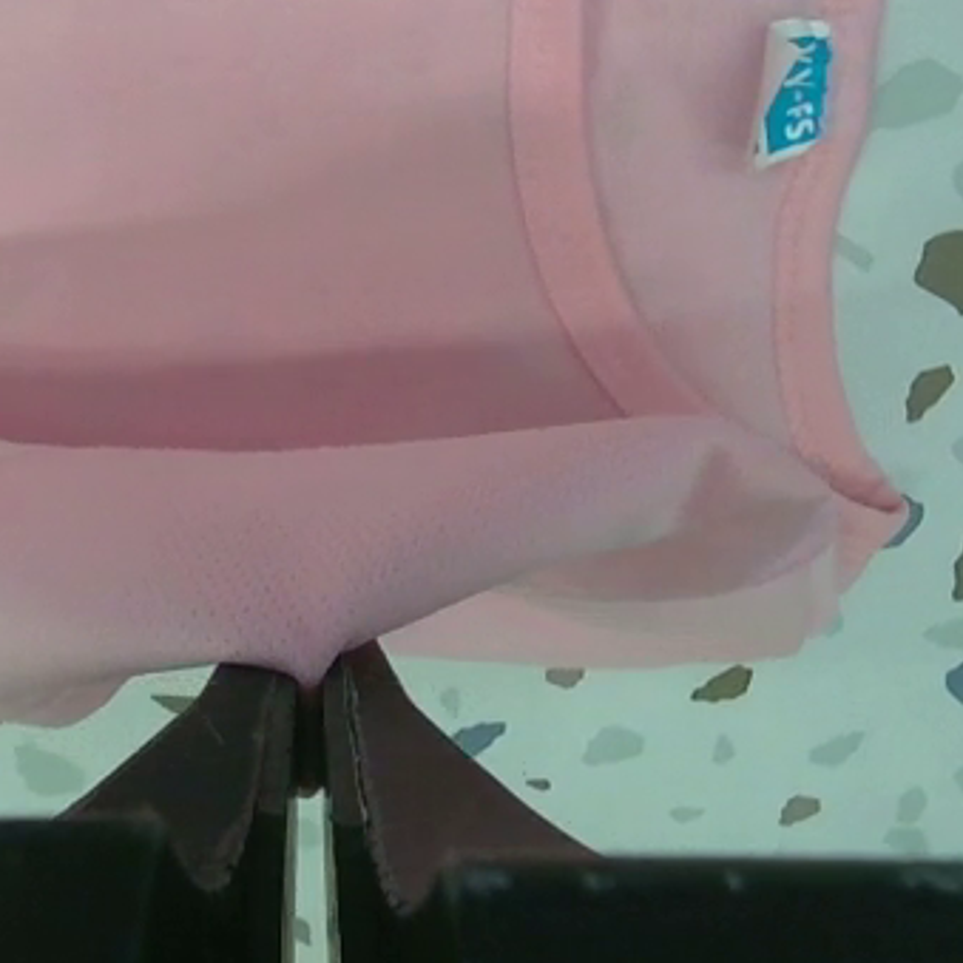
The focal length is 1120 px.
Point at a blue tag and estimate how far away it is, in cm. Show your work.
Pixel: (791, 89)
Endpoints: (788, 158), (802, 22)
Size in pixels = √((802 − 788)² + (158 − 22)²) = 137 px
True size ≈ 2.5 cm
Distance = focal length × true size ÷ size in pixels = 1120 × 2.5 ÷ 137 = 20.4 cm
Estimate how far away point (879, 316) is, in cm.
23.0
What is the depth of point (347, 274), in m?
0.23
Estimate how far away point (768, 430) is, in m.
0.24
